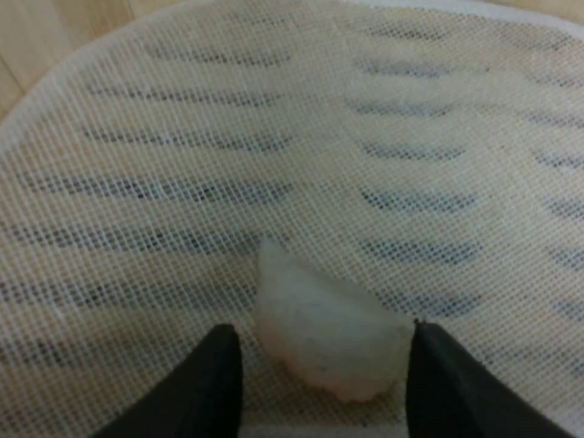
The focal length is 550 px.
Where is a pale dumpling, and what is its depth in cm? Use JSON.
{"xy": [328, 330], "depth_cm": 11.9}
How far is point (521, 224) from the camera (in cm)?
14.3
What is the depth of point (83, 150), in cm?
13.9
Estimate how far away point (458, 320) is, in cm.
13.1
